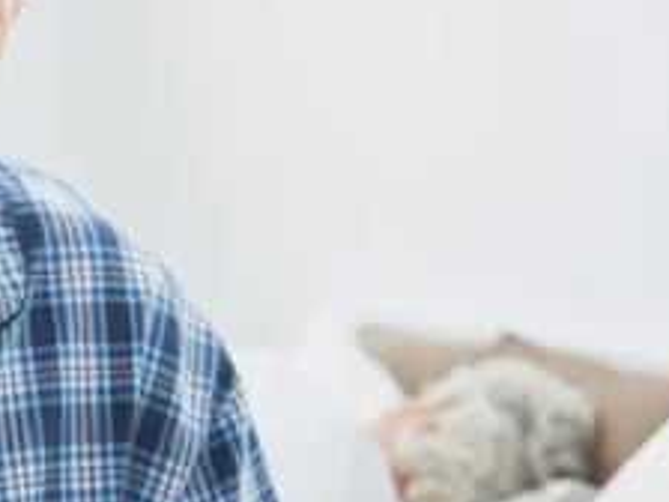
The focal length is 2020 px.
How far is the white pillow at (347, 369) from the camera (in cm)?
252.1
